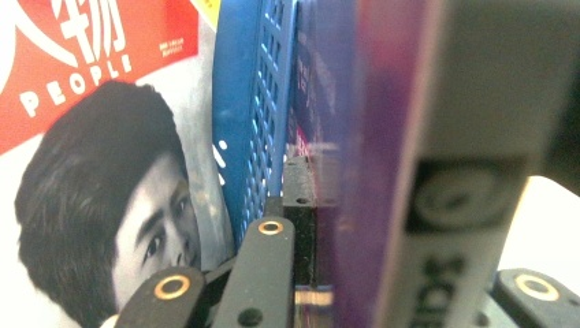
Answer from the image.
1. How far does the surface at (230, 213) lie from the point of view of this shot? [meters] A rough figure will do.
Somewhere near 0.28 m.
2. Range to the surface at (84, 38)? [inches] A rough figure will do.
It's about 4 in away.
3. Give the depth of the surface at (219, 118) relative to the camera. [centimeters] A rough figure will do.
24 cm or so.
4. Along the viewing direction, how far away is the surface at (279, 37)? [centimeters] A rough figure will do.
About 15 cm from the camera.
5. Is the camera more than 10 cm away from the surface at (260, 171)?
Yes.
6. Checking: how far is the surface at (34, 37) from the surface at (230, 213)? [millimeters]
About 210 mm, straight-line.
